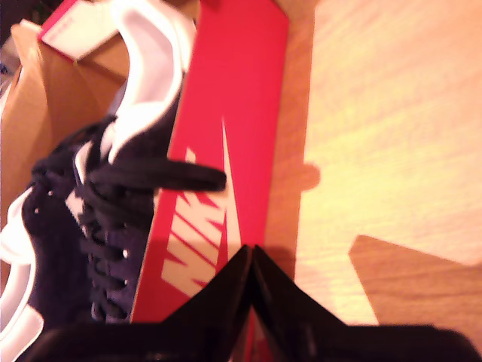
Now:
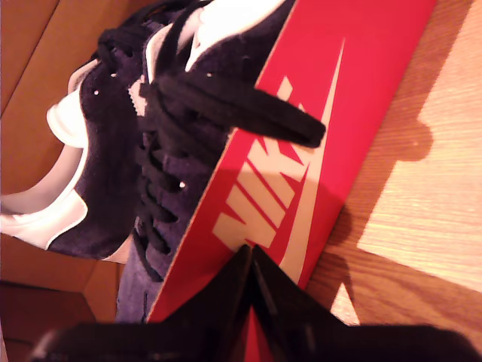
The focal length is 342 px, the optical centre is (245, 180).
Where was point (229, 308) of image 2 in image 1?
on the gripper
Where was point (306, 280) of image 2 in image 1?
hidden
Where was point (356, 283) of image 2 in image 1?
hidden
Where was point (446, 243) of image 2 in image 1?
[314, 268]
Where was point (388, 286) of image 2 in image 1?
hidden
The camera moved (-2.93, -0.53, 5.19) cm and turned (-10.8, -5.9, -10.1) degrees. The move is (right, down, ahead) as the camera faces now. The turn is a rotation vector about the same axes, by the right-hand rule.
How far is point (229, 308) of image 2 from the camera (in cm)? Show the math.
In image 1: it moves with the camera, so can't triangulate
Depth by eye ~ 8.4 cm
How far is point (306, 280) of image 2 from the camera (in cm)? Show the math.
In image 1: hidden, so can't triangulate
Depth by eye ~ 16.4 cm
